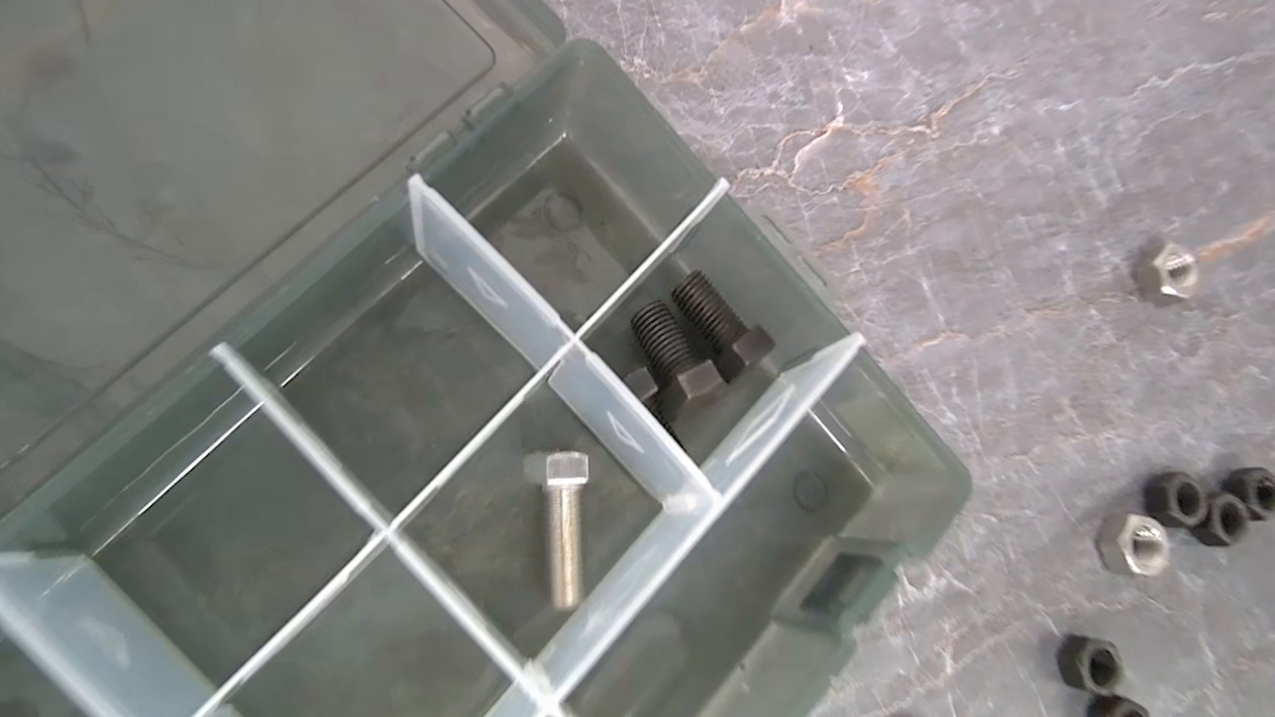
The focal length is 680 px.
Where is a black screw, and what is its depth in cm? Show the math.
Position in the image: (742, 345)
Edges: (688, 274), (751, 364)
Size in pixels = √((751 − 688)² + (364 − 274)²) = 110 px
Real size ≈ 4.0 cm
Distance from the camera = focal length × real size ÷ size in pixels = 680 × 4.0 ÷ 110 = 24.7 cm
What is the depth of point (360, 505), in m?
0.179
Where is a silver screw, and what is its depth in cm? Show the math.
Position in the image: (560, 472)
Edges: (557, 451), (557, 608)
Size in pixels = 608 − 451 = 157 px
Real size ≈ 5.1 cm
Distance from the camera = focal length × real size ÷ size in pixels = 680 × 5.1 ÷ 157 = 22.1 cm
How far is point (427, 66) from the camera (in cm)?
25.2
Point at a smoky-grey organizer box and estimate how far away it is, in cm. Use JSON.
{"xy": [211, 215], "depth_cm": 23.1}
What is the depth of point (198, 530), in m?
0.217
